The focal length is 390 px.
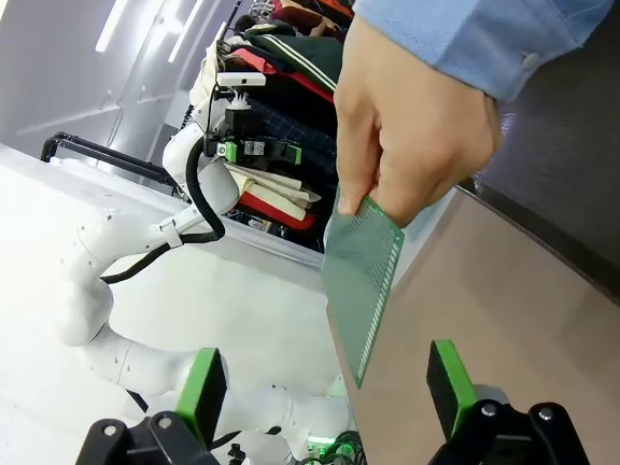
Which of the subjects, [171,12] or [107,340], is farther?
[171,12]

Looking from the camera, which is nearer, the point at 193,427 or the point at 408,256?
the point at 193,427

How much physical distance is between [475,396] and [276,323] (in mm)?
1922

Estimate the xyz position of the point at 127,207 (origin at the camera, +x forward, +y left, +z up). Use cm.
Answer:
(176.9, 89.6, 12.8)

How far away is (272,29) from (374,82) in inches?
63.89

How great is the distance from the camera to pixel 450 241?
0.549 m

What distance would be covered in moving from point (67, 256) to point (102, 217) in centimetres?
10.6

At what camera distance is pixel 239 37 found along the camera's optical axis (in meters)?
1.686

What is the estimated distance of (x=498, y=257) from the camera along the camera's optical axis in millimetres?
440

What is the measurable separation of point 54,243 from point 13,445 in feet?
5.512

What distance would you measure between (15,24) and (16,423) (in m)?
2.623

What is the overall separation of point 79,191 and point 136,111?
2.921 metres

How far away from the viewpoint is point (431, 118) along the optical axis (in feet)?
0.530

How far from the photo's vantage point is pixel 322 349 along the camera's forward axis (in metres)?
2.059

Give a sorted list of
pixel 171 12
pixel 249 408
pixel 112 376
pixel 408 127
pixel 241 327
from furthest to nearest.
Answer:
pixel 171 12
pixel 241 327
pixel 249 408
pixel 112 376
pixel 408 127

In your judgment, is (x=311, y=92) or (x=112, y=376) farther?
(x=311, y=92)

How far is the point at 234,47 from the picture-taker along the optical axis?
63.14 inches

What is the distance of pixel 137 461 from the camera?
9.4 centimetres

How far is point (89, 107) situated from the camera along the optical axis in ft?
9.438

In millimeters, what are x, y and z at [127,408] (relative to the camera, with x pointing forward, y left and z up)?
(2118, 1172, -1111)

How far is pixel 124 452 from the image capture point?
0.092 metres

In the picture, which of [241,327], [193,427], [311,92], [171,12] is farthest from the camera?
[171,12]

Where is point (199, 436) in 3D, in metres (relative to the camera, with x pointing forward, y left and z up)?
(0.112, 0.036, -0.066)
